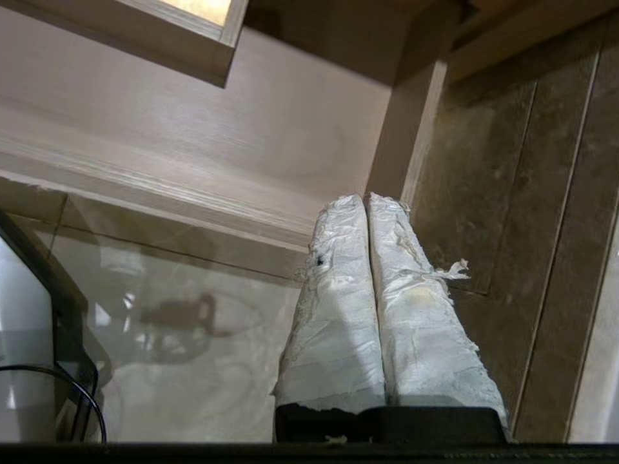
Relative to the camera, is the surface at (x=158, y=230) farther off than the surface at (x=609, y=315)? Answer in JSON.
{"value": true}

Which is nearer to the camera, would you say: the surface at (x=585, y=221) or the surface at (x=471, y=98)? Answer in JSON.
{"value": "surface at (x=585, y=221)"}

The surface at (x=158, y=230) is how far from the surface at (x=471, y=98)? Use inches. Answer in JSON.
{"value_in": 23.0}

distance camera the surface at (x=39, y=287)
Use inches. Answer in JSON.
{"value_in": 21.5}

